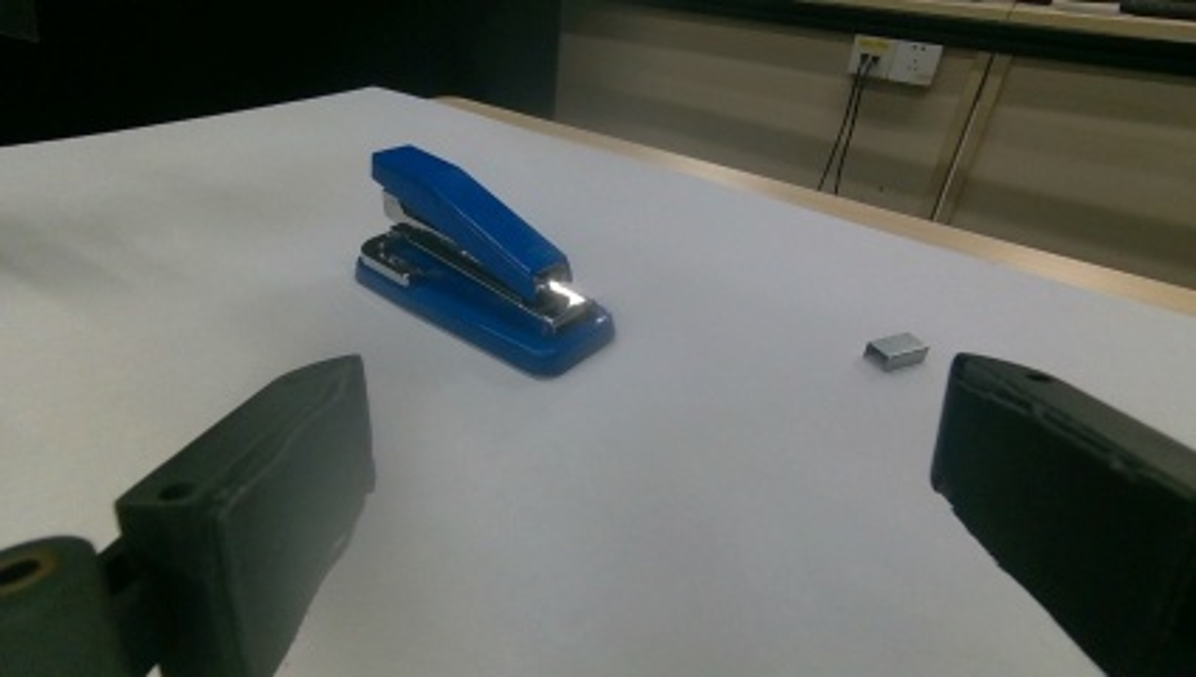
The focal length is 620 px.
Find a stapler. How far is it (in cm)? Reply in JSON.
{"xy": [464, 263], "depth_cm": 27.4}
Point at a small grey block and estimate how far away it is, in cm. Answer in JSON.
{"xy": [895, 351], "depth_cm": 26.1}
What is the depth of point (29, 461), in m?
0.197
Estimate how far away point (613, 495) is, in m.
0.198
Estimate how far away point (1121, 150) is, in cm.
116.4
